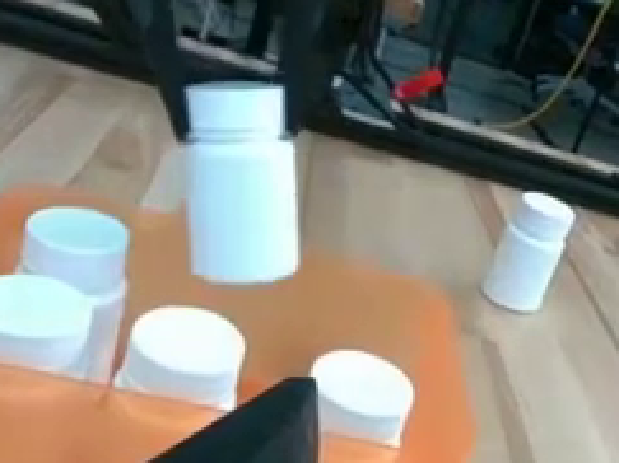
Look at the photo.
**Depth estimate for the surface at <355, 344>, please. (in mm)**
Around 368 millimetres.

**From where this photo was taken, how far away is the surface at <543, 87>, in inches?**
Around 162.2 inches.

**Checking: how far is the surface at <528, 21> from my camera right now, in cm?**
Around 402.1 centimetres.

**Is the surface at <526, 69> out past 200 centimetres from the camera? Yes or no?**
Yes.

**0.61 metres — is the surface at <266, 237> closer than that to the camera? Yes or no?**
Yes.

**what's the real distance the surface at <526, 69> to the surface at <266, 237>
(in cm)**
Around 407.2 centimetres.

